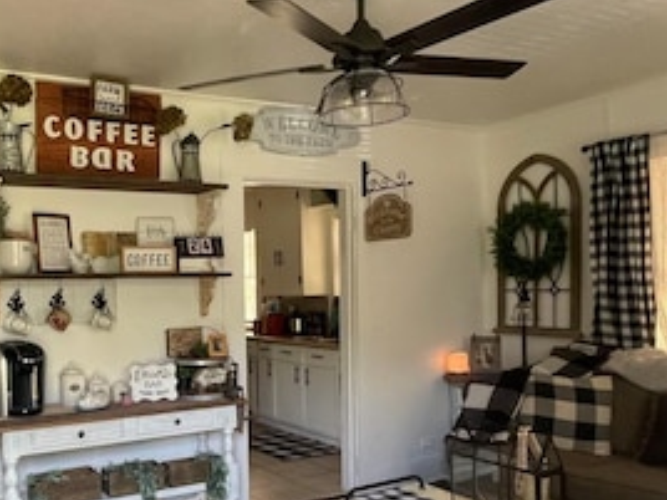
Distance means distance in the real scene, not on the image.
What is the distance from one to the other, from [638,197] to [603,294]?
562mm

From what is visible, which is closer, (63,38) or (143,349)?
(63,38)

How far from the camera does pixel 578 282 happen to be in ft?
14.4

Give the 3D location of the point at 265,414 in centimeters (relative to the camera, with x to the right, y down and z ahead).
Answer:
(-68, 156, 596)

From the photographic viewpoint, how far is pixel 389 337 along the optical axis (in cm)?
440

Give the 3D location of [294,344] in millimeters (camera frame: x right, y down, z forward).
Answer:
(-379, 836, 5575)

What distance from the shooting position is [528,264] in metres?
4.47

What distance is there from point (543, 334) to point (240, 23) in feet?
9.76

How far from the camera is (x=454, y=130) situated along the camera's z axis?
15.8 feet

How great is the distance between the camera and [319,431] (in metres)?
5.43

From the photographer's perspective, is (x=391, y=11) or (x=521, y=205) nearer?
(x=391, y=11)

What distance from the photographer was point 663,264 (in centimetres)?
398

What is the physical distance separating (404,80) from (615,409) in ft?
6.67

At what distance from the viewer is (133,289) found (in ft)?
10.6

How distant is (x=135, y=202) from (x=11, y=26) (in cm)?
111

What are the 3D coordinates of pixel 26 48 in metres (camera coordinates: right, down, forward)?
(-1.32, -0.86, 2.63)

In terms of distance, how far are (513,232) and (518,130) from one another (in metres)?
0.71

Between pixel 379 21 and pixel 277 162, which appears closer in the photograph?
pixel 379 21

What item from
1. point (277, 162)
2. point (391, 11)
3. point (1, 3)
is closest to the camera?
point (1, 3)

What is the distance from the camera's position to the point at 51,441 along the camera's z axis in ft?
8.62

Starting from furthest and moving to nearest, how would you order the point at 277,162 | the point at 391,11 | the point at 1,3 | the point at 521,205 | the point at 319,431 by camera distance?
1. the point at 319,431
2. the point at 521,205
3. the point at 277,162
4. the point at 391,11
5. the point at 1,3

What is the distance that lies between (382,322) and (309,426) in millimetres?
1623

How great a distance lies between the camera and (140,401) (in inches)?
119
